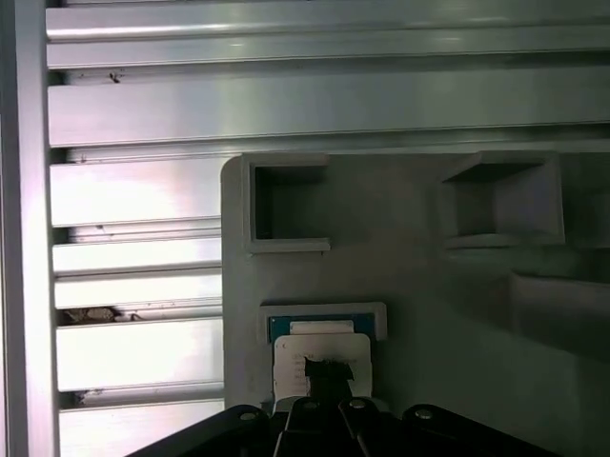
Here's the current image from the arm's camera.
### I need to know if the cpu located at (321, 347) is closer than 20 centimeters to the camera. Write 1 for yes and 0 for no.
1

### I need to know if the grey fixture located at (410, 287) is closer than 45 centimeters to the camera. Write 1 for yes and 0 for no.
1

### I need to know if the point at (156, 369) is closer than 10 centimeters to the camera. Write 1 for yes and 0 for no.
0

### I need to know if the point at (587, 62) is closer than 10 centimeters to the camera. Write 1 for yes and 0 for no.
0

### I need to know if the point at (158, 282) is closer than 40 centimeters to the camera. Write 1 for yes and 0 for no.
1

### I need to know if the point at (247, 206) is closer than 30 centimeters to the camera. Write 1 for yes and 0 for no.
1

